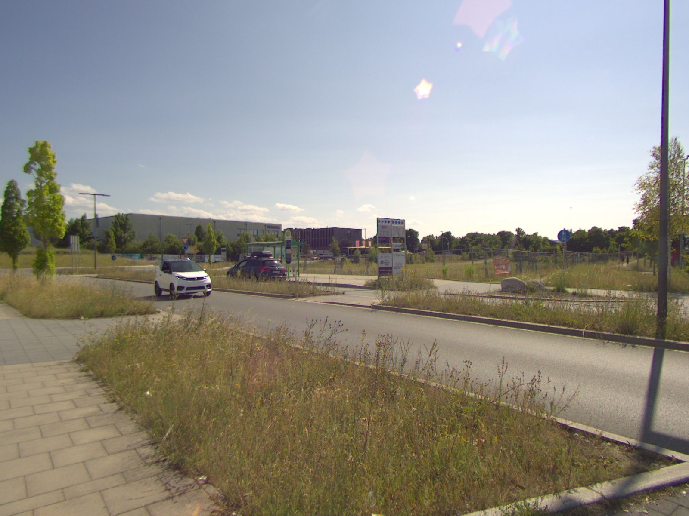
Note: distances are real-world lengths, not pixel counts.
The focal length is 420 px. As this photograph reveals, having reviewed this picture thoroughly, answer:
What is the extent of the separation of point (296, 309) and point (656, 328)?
796 cm

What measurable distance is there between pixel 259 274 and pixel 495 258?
48.1 ft

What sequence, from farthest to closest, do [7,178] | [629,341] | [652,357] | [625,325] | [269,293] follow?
[7,178] → [269,293] → [625,325] → [629,341] → [652,357]

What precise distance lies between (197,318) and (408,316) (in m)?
4.85

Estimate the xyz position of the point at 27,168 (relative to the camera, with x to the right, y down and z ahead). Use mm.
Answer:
(-12545, -3400, 16536)

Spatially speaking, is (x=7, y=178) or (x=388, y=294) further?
(x=7, y=178)

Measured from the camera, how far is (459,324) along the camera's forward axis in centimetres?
914

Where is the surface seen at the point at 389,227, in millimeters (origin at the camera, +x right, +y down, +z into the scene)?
(2362, -1553, 22459)

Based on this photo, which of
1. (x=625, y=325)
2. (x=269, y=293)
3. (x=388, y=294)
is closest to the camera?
(x=625, y=325)

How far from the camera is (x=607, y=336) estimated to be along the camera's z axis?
7676mm

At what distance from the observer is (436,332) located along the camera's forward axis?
836 centimetres

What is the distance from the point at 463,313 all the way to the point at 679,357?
4318 millimetres

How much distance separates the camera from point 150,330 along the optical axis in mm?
7292

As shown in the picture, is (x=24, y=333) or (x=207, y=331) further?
(x=24, y=333)

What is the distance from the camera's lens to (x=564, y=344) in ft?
23.3

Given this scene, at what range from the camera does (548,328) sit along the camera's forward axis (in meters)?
8.45

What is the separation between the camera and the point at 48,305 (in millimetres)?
10902

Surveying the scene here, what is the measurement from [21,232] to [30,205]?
1125 centimetres

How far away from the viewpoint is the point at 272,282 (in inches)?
661

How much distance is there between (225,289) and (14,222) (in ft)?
53.0

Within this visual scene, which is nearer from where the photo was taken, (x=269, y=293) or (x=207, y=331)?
(x=207, y=331)

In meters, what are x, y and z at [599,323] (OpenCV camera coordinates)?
(4.83, 1.20, 8.14)

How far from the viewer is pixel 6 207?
2476 centimetres
